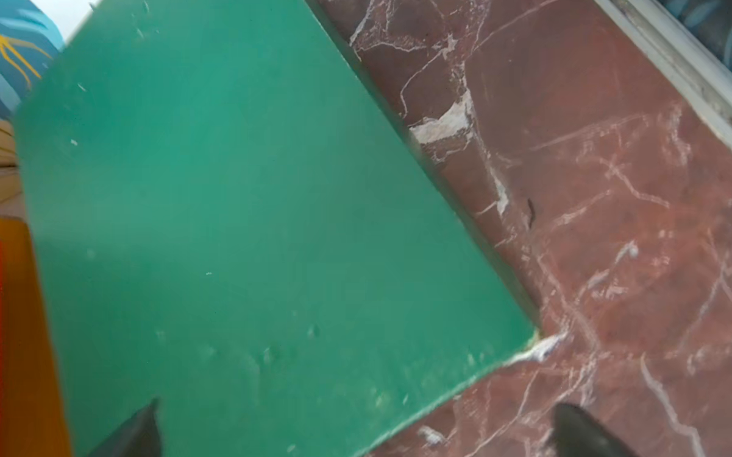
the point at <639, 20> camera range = 29.0 centimeters.
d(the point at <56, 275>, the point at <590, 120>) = 35.6 centimeters.
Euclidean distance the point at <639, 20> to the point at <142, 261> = 36.5 centimeters.
